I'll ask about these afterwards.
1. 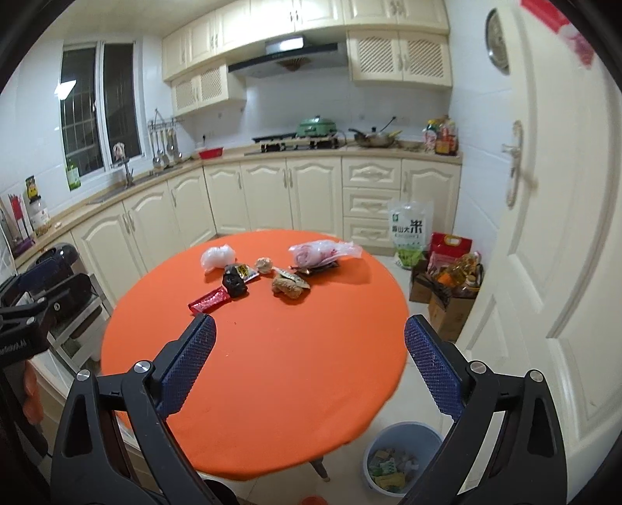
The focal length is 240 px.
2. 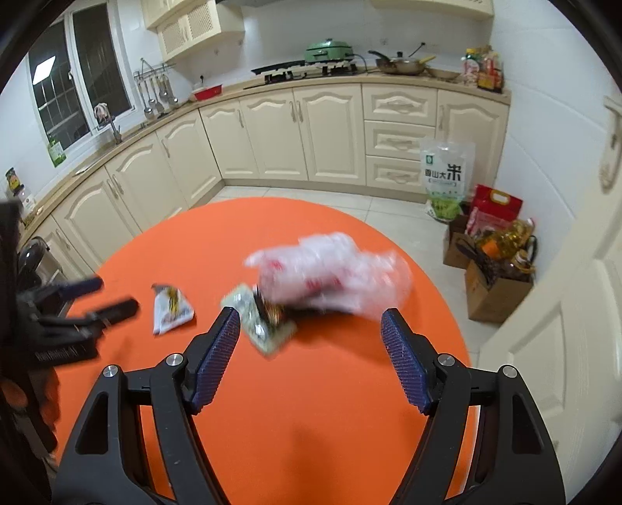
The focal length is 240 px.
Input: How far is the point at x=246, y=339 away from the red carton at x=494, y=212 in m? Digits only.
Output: 1.088
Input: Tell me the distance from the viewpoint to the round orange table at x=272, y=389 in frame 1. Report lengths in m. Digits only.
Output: 0.250
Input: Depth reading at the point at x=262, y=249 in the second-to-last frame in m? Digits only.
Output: 0.550
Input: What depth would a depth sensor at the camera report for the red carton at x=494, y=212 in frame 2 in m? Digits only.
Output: 0.807
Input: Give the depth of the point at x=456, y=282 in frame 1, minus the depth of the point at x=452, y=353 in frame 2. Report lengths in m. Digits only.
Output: 0.831
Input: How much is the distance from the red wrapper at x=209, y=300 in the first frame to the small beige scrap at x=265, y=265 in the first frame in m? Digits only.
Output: 0.127
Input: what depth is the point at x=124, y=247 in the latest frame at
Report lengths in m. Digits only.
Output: 0.342
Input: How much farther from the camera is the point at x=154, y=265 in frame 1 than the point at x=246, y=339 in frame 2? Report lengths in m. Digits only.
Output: 1.274
